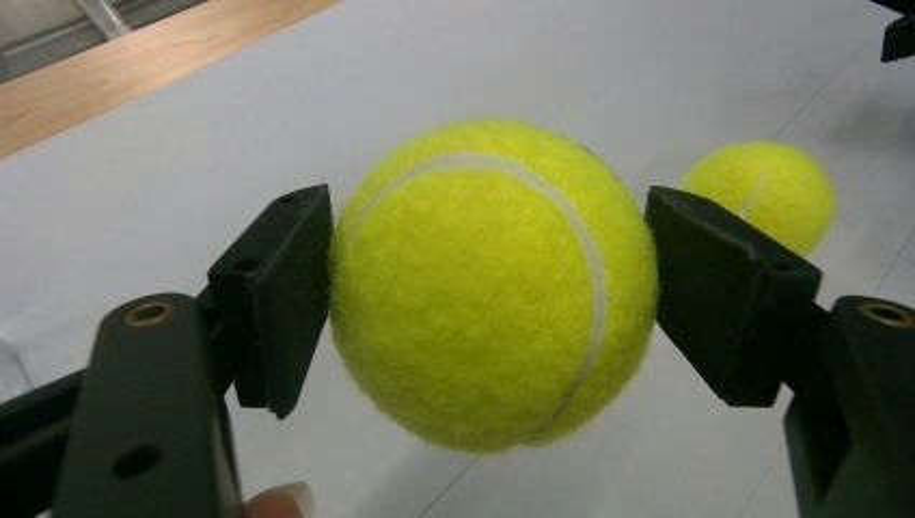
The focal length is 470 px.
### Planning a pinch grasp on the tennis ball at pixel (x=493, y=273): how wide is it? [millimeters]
65 mm.

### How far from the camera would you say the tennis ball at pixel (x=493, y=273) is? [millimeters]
80 mm.

